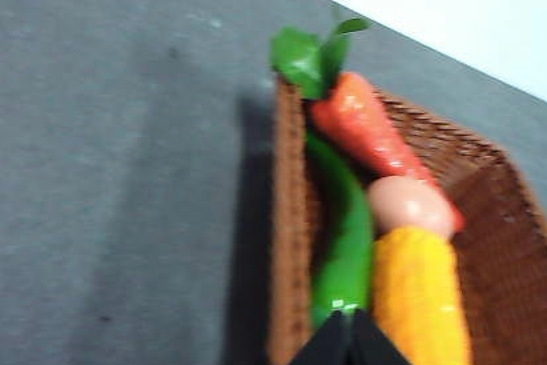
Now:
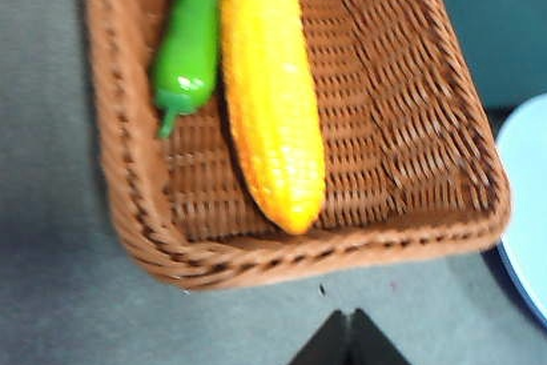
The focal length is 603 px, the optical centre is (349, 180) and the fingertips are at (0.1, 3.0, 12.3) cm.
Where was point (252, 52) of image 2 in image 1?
[410, 287]
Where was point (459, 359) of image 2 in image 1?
out of view
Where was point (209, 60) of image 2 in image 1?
[362, 292]
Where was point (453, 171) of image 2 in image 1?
out of view
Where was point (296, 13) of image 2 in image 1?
[451, 261]
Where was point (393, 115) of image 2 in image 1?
out of view
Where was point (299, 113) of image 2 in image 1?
[457, 355]
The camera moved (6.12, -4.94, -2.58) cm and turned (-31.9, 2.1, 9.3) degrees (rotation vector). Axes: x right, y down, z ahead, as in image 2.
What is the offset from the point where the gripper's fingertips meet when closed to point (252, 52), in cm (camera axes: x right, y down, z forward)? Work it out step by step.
Match in image 1: (410, 287)
Lens distortion: small
With the camera's turn undone = (410, 287) rotated by (31.9, -2.1, -9.3) degrees = (379, -70)
Shift in x = 379 − 252 = 127 px
Pixels from centre = 379 − 349 = 30 px
Depth = (focal length × move right − pixels from centre × move ahead) ÷ shift = (603 × 6.12 − 30 × (-2.58)) ÷ 127 = (3690.36 − (-77.4)) ÷ 127 = 3767.76 ÷ 127 = 29.7 cm
Right of the camera = (x − centre x) × depth ÷ focal length = (252 − 349) × 29.7 ÷ 603 = -4.8 cm
Down from the camera = (y − centre y) × depth ÷ focal length = (52 − 180) × 29.7 ÷ 603 = -6.3 cm
Offset = (right, down, depth) − fingertips = (-4.8, -6.3, 29.7) − (0.1, 3.0, 12.3) = (-4.9, -9.3, 17.4) cm
Would closing now pinch that exact spot? no
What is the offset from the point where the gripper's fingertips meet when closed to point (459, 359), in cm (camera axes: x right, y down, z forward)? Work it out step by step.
Match in image 1: out of view, so can't triangulate
Depth ≈ 33.6 cm
Right of the camera = (x − centre x) × depth ÷ focal length = (459 − 349) × 33.6 ÷ 603 = 6.1 cm
Down from the camera = (y − centre y) × depth ÷ focal length = (359 − 180) × 33.6 ÷ 603 = 10.0 cm
Offset = (right, down, depth) − fingertips = (6.1, 10.0, 33.6) − (0.1, 3.0, 12.3) = (6.0, 7.0, 21.3) cm
Would closing now pinch that exact spot? no
